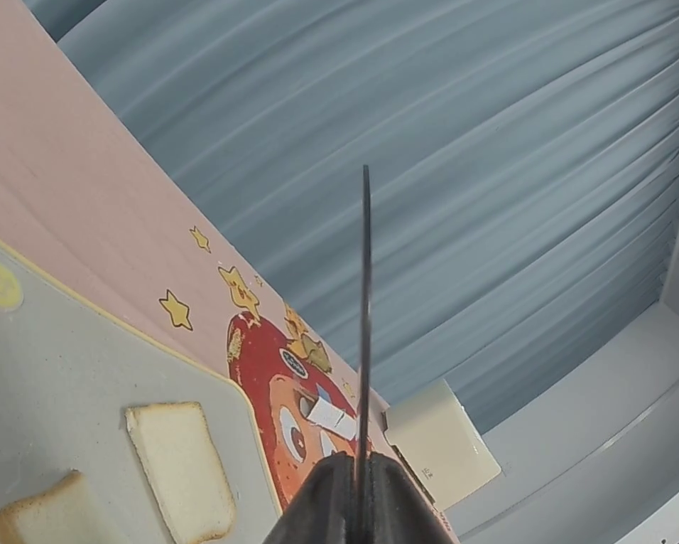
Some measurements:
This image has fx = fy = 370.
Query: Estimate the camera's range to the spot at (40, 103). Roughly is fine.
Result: 9 inches.
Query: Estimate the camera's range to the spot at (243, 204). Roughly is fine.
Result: 40 inches.
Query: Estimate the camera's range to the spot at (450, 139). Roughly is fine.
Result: 43 inches.
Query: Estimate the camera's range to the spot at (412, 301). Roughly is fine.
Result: 58 inches.
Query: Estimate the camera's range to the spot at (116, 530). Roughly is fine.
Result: 4 inches.
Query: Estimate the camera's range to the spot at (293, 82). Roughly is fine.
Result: 34 inches.
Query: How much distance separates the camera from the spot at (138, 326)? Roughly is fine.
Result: 9 inches.
